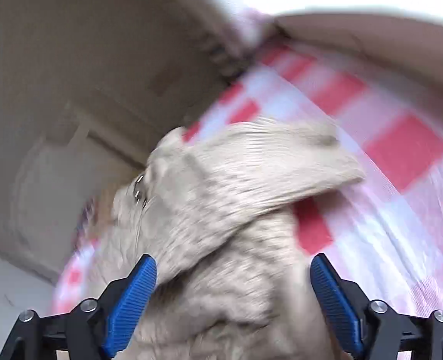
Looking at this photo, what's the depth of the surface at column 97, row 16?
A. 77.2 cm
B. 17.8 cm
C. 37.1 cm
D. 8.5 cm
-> A
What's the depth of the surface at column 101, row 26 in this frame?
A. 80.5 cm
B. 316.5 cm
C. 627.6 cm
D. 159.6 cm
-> A
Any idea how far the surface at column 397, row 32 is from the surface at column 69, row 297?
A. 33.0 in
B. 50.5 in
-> A
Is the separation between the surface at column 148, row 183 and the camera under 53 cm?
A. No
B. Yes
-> B
